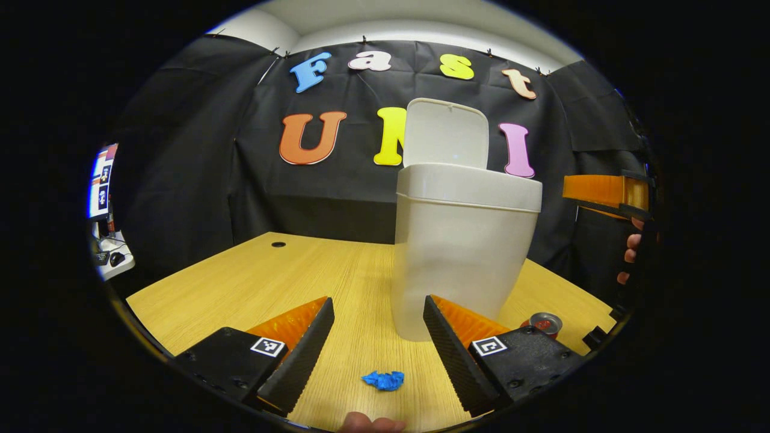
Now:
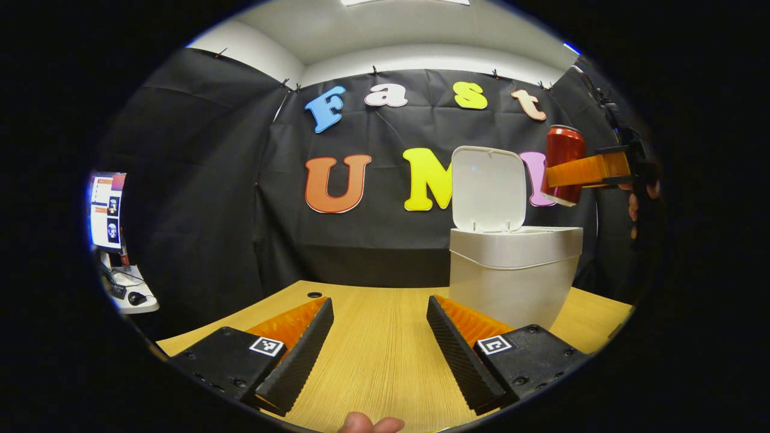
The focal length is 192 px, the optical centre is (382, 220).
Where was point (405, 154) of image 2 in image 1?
[380, 112]
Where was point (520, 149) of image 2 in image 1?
[501, 120]
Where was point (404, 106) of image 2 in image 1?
[386, 71]
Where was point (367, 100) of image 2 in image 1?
[350, 64]
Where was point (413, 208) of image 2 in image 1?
[382, 162]
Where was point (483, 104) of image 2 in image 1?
[469, 76]
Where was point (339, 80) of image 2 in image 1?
[327, 48]
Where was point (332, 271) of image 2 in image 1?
[299, 222]
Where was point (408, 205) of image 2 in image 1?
[377, 159]
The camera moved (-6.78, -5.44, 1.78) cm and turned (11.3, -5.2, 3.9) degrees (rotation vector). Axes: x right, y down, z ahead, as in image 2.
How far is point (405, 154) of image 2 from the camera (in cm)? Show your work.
In image 1: (380, 112)
Lens distortion: too large to triangulate
Estimated depth ~ 75.1 cm
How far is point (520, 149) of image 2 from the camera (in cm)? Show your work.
In image 1: (501, 120)
Lens distortion: too large to triangulate
Estimated depth ~ 67.8 cm
